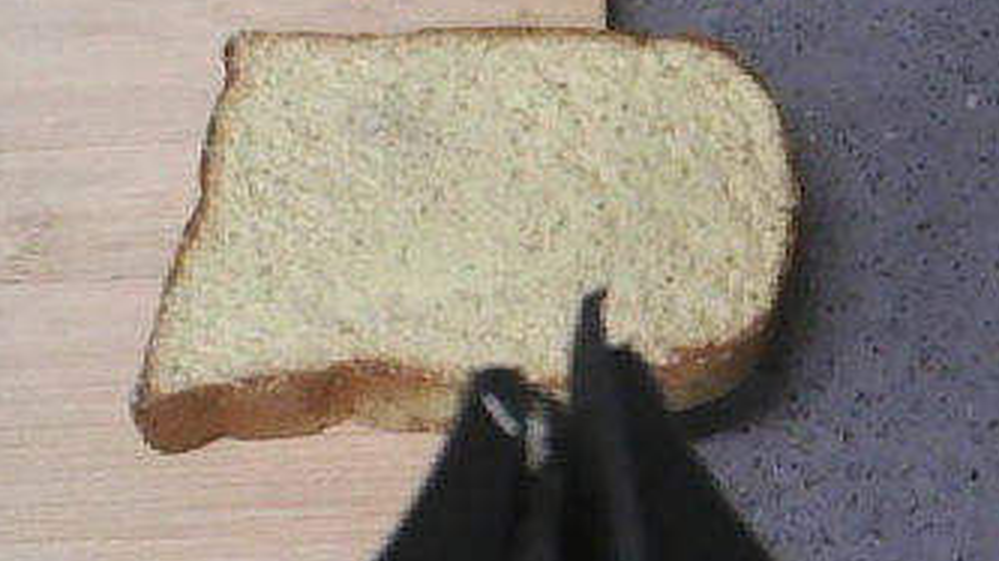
In the pointing direction, the distance still to close between the jaws and the bread located at (x=418, y=196) is 0.213 metres.
In this image, the bread located at (x=418, y=196) sits on the gripper's left.
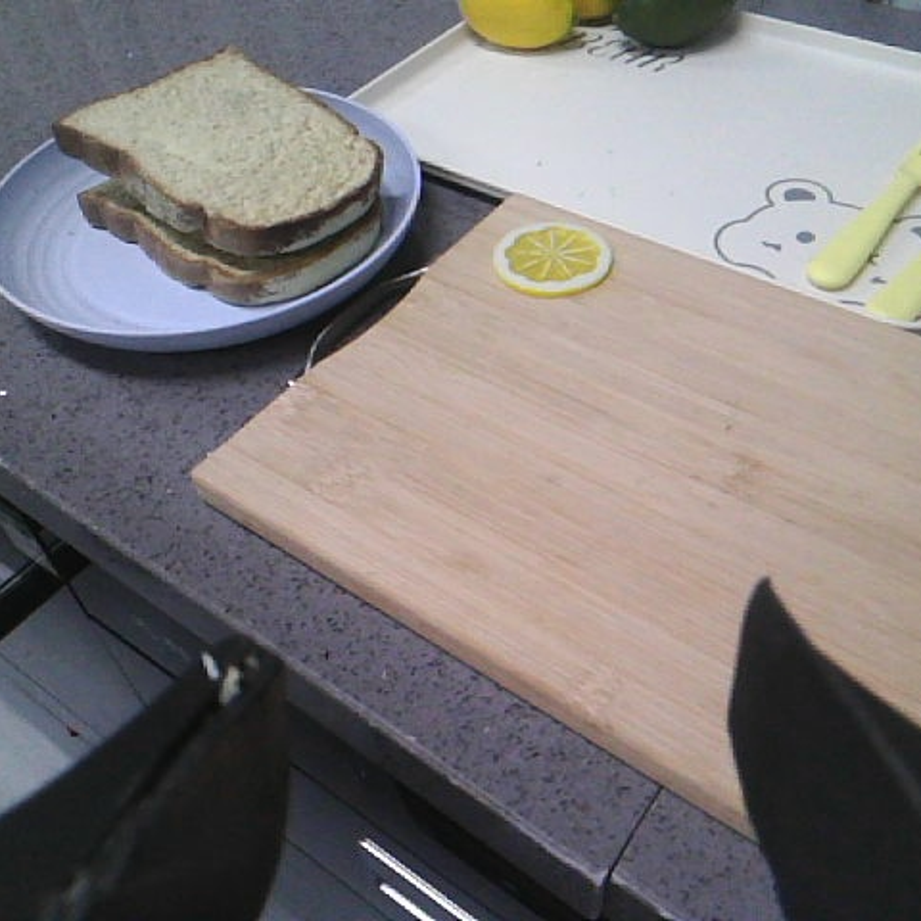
In the pointing direction, the distance still to close between the jaws and the bread located at (x=235, y=158) is 0.387 metres.
In this image, the cutting board located at (x=559, y=484) sits on the gripper's right.
